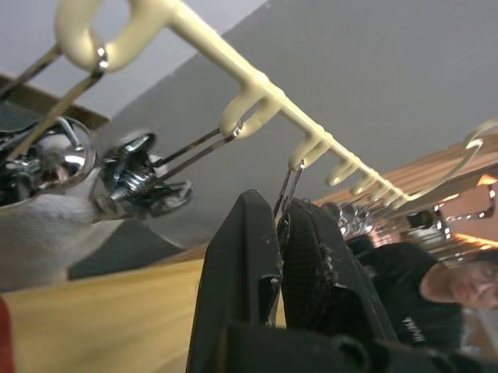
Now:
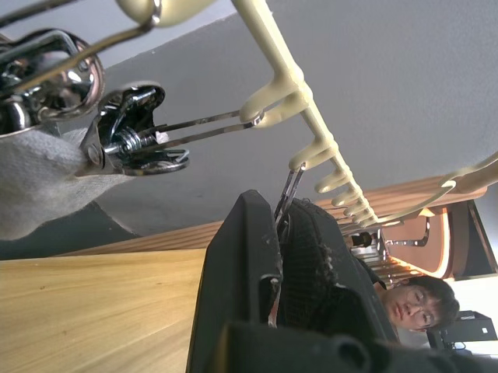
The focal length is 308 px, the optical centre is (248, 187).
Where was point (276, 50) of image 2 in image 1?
moved
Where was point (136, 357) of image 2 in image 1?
hidden
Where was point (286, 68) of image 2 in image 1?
moved
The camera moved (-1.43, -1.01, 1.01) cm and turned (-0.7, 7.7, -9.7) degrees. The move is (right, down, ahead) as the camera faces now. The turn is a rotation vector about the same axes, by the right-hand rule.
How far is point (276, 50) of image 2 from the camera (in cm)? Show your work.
Match in image 1: it moved, so can't triangulate
Depth by eye ≈ 6.9 cm
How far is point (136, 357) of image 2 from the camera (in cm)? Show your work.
Match in image 1: hidden, so can't triangulate
Depth by eye ≈ 29.6 cm
